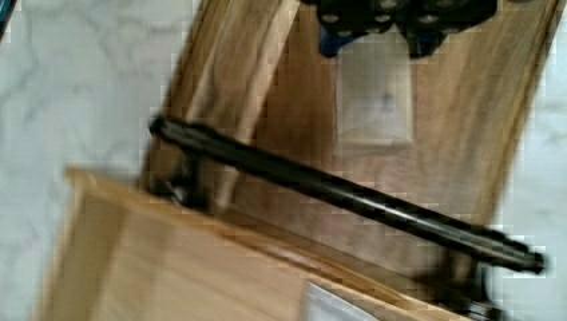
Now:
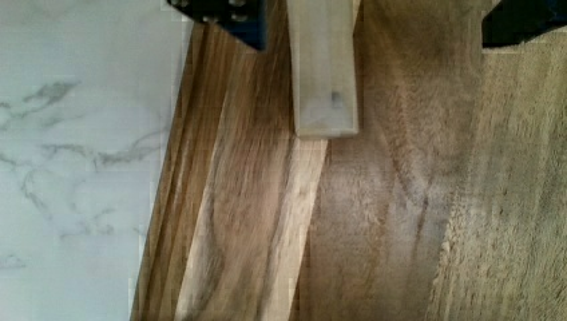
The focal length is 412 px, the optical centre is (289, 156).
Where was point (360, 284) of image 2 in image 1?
[297, 117]
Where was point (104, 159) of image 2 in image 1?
[154, 33]
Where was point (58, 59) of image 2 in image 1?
out of view
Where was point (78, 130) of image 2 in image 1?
[140, 14]
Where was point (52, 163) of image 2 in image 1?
[121, 32]
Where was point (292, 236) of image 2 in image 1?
[261, 85]
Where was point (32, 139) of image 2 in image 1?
[111, 16]
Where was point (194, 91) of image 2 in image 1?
out of view
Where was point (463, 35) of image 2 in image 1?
out of view
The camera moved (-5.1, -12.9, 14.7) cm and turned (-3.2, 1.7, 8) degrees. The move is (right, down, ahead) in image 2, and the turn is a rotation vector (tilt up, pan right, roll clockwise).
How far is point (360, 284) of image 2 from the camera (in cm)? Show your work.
Match in image 1: (297, 117)
Lens distortion: small
Corrected for the turn = (297, 117) rotated by (3.2, -1.7, -8) degrees = (278, 94)
Shift in y = 94 - 284 = -190 px
Pixels from centre = 94 - 156 = -62 px
Depth = (focal length · move down - pixels from centre · move ahead) / shift = (412 · (-12.9) - (-62) · 14.7) / (-190) = (-5314.8 - (-911.4)) / (-190) = -4403.4 / (-190) = 23.2 cm
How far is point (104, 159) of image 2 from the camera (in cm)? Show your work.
Match in image 1: (154, 33)
Lens distortion: small
Corrected for the turn = (154, 33) rotated by (3.2, -1.7, -8) degrees = (120, 28)
Shift in y = 28 - 159 = -131 px
Pixels from centre = 28 - 156 = -128 px
Depth = (focal length · move down - pixels from centre · move ahead) / shift = (412 · (-12.9) - (-128) · 14.7) / (-131) = (-5314.8 - (-1881.6)) / (-131) = -3433.2 / (-131) = 26.2 cm
